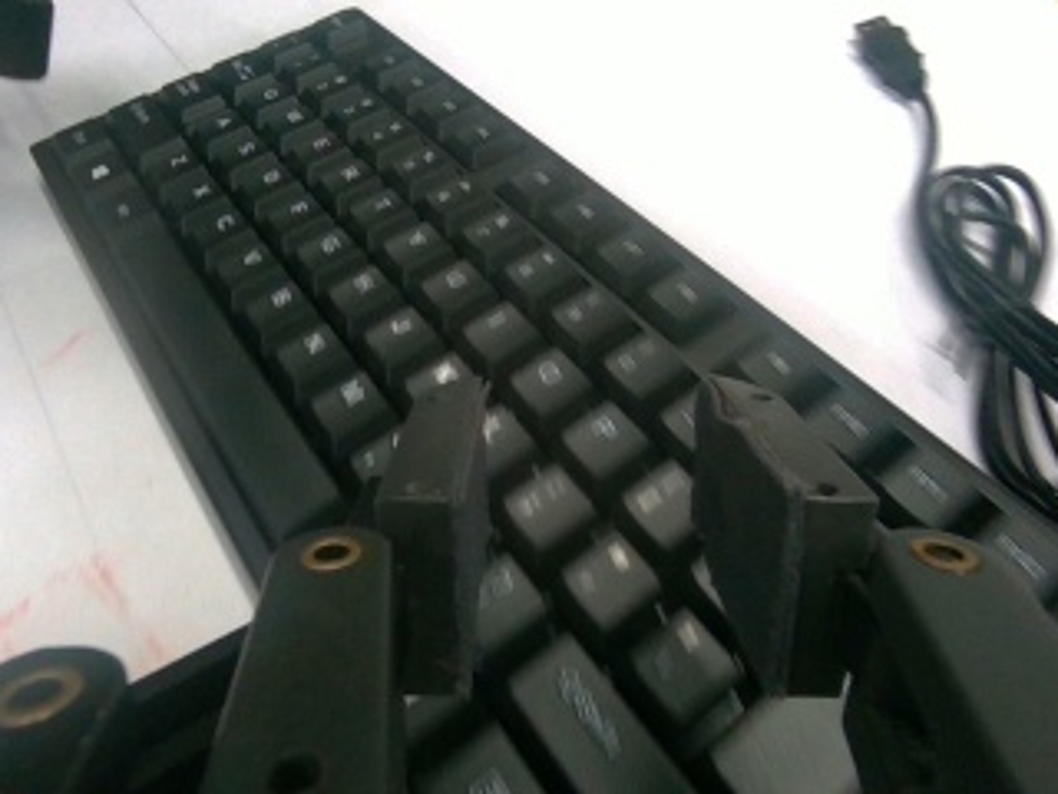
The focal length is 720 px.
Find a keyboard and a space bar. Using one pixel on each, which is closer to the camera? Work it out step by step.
Keyboard: pixel (352, 249), depth ~ 18.9 cm
Space bar: pixel (279, 471), depth ~ 15.2 cm
Compare the depths: 15.2 < 18.9
Closer: space bar
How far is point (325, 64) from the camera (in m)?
0.247
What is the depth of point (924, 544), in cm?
7.0
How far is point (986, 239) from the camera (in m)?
0.206
